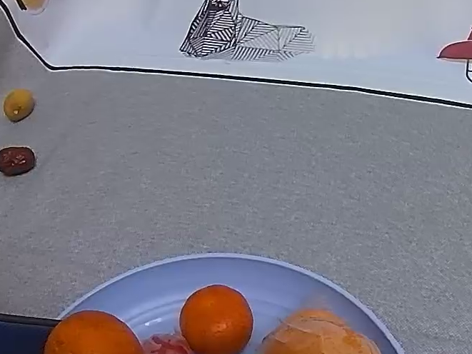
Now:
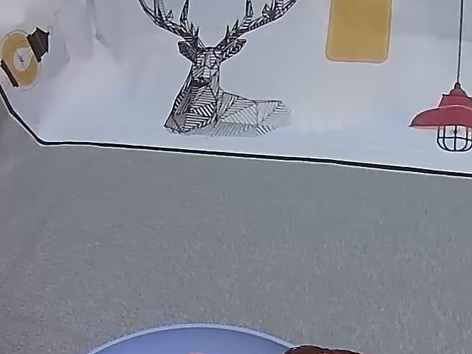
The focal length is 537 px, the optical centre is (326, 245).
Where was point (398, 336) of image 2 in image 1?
[429, 273]
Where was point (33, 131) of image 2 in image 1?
[42, 56]
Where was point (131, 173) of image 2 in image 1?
[146, 97]
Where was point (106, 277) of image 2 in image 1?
[120, 206]
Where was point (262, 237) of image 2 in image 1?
[286, 165]
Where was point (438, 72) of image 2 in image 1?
[468, 4]
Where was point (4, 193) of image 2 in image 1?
[11, 120]
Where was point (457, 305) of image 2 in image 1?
out of view
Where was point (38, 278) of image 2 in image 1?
[46, 207]
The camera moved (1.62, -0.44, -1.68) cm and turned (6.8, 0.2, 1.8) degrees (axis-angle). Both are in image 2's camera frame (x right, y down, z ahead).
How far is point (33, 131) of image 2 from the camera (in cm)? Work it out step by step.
Match in image 1: (42, 56)
Lens distortion: too large to triangulate
Depth by eye ≈ 49.2 cm
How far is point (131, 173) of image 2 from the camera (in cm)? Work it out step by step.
Match in image 1: (146, 97)
Lens distortion: too large to triangulate
Depth by eye ≈ 45.0 cm
